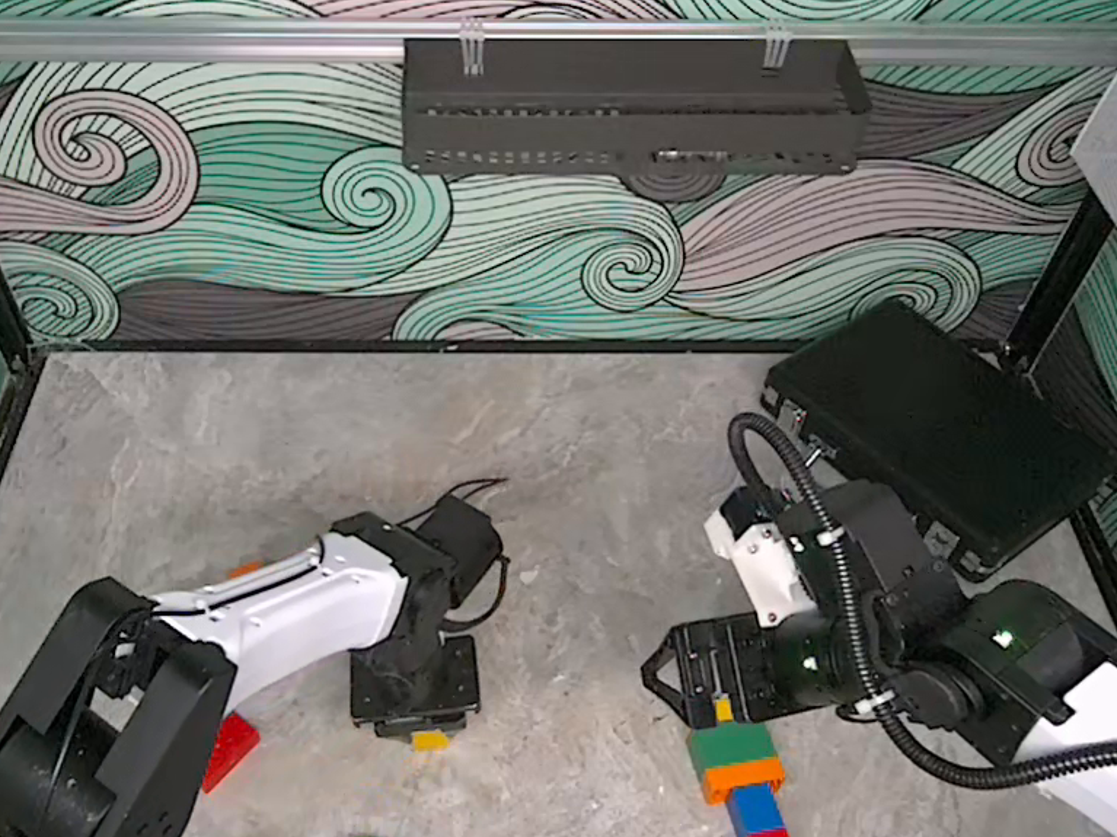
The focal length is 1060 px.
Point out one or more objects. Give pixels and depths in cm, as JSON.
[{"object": "orange long lego brick", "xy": [717, 783], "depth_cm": 88.2}, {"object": "blue square lego brick", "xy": [753, 807], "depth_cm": 87.3}]
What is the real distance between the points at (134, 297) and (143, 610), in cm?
77.3
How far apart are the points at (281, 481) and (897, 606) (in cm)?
70.2
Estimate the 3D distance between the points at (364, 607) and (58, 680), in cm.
18.5
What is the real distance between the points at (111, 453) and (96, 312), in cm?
20.2
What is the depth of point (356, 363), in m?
1.224
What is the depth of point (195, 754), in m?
0.500
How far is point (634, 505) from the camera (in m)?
1.098
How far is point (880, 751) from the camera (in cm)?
92.2
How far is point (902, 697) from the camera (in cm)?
53.9
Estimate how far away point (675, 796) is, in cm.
90.1
